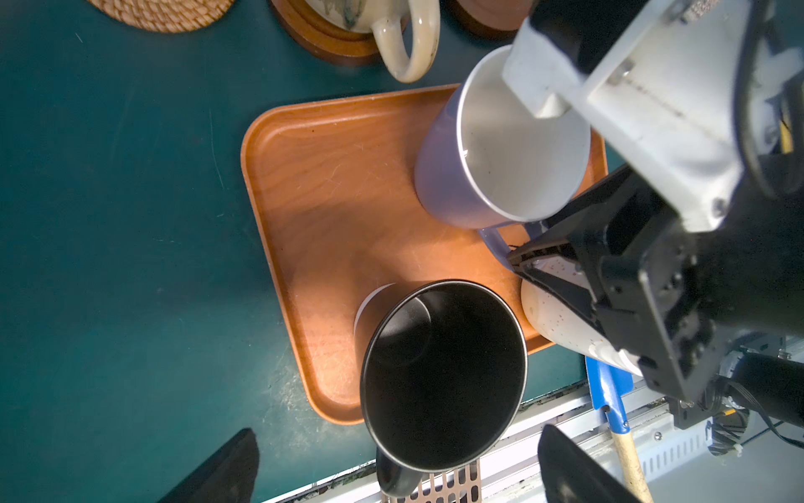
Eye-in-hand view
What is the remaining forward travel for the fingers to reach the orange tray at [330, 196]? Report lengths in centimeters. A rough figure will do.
15 centimeters
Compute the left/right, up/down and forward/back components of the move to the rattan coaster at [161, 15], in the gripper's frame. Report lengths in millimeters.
147 millimeters to the left / 137 millimeters up / 158 millimeters forward
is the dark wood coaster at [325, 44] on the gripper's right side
Nope
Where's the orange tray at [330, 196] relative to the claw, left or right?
Left
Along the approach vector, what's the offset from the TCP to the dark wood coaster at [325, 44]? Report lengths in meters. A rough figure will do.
0.17 meters
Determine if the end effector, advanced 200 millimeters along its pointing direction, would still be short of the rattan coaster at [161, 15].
Nope
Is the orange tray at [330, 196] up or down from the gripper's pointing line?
Up
